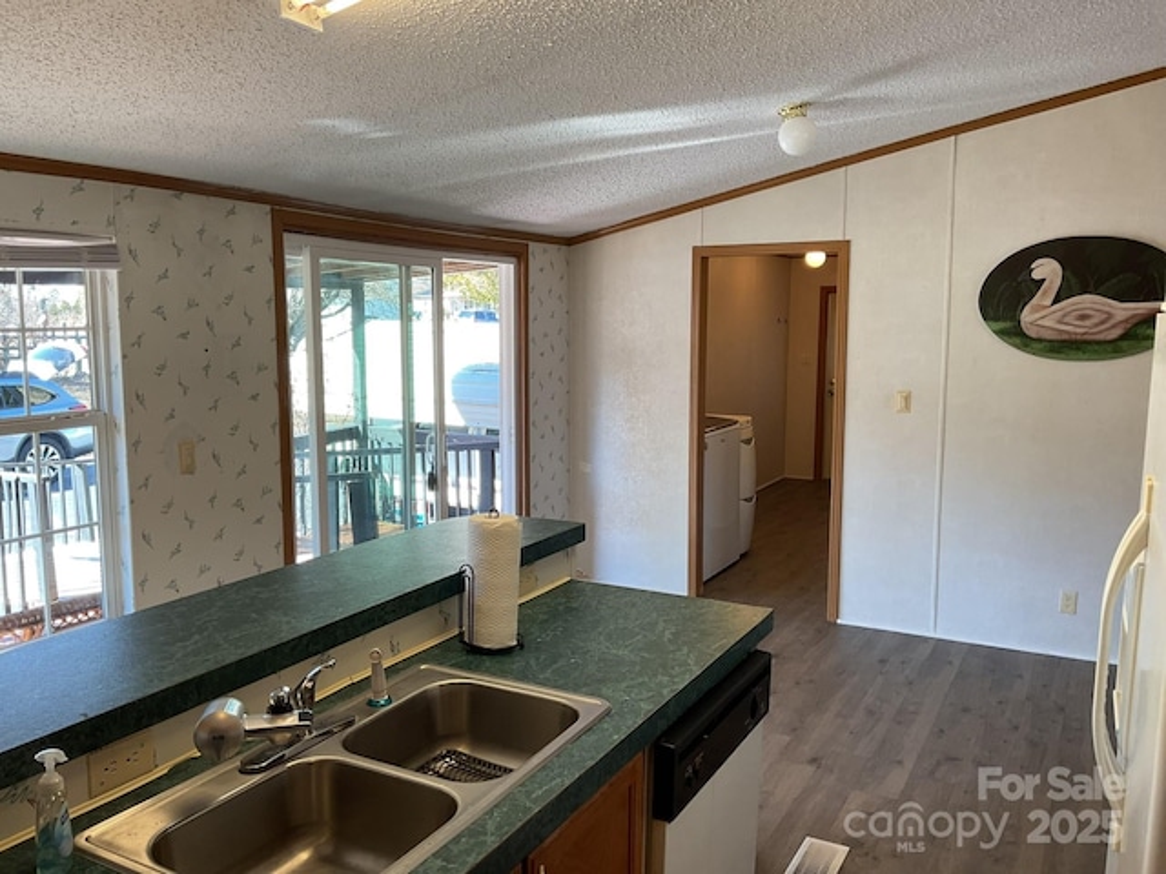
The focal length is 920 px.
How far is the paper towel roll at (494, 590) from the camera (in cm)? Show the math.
Opposite edges: (494, 514), (494, 650)
True size: about 31.6 cm
Apparent size = 650 - 514 = 136 px
Distance from the camera = focal length * true size / apparent size = 920 * 31.6 / 136 = 213.8 cm
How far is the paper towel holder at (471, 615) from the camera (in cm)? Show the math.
Opposite edges: (470, 564), (470, 652)
True size: about 20.5 cm
Apparent size = 652 - 564 = 88 px
Distance from the camera = focal length * true size / apparent size = 920 * 20.5 / 88 = 214.3 cm
